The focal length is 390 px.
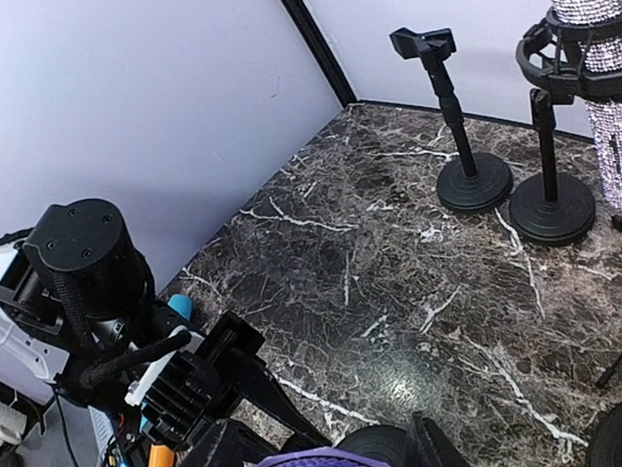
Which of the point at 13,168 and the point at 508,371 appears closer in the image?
the point at 508,371

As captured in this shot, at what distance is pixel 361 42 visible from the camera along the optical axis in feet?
2.34

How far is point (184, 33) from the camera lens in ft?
2.11

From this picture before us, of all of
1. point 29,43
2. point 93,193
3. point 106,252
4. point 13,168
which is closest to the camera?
point 106,252

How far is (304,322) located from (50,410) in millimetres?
628

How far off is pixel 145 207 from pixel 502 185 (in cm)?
61.7

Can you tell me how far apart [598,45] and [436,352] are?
0.33m

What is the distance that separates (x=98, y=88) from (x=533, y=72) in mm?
670

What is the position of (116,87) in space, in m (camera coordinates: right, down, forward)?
(-0.347, -0.261, 0.608)

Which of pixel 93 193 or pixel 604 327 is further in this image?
pixel 93 193

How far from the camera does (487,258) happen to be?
1.399ft

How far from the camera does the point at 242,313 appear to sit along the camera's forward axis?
571 millimetres

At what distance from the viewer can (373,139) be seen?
70.3 centimetres

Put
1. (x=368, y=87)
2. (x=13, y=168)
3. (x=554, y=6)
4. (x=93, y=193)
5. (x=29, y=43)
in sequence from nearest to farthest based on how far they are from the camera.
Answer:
(x=554, y=6)
(x=29, y=43)
(x=13, y=168)
(x=93, y=193)
(x=368, y=87)

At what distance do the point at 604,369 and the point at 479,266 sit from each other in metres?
0.19

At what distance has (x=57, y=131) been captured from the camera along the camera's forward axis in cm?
56.8

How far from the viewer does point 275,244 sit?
2.096 ft

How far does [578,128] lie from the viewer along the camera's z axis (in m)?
0.47

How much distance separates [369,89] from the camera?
2.695 ft

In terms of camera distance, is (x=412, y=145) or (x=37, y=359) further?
(x=412, y=145)

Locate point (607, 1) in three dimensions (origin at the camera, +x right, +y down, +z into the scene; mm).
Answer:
(128, -102, 115)

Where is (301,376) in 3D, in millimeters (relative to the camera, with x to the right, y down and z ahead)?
(-12, 171, 449)

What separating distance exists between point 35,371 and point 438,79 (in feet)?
2.09
